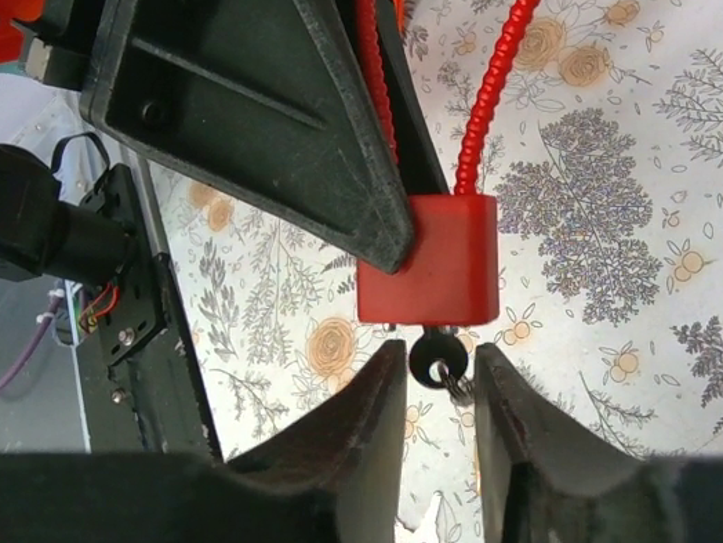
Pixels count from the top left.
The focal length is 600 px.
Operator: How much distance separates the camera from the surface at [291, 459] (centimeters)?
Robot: 7.7 cm
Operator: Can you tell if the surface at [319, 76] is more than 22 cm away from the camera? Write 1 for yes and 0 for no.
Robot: 0
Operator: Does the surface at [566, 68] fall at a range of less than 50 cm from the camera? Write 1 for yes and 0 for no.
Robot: 1
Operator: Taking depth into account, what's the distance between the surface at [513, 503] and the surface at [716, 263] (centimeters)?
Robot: 25.1 cm
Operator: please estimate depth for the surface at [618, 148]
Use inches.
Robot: 12.6 in
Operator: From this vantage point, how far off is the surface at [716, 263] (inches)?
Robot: 10.7 in
